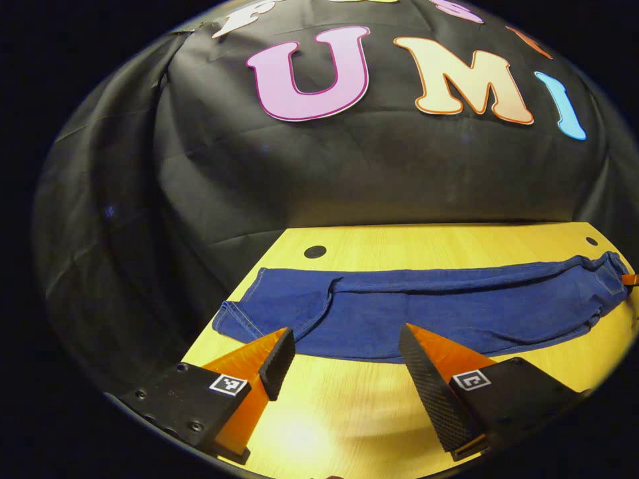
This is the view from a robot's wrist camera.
Depth reading at the cuffs near (244, 316), in m? Reply in plain English.
Answer: The cuffs near (244, 316) sits about 0.322 m away.
So how far is the cuffs near (244, 316) from the point at (389, 279), in m? Reply in plain English.
Answer: About 0.262 m, straight-line.
Who is nearer to the camera, the point at (249, 100) or the point at (513, 301)? Reply in plain English.
Answer: Closer: the point at (513, 301)
Need depth of the point at (389, 279) from the camera. In m, please. Reply in plain English.
Answer: It's 0.355 m away.
Report the point-to-point distance between the point at (249, 100) and the point at (237, 158). In m, please. Reply in plain English.
Answer: It's about 0.191 m.
What's the front-to-back distance from the point at (479, 301) to the point at (237, 158), relative to the camera, in m? Reply in plain English.
Answer: Something like 0.280 m.
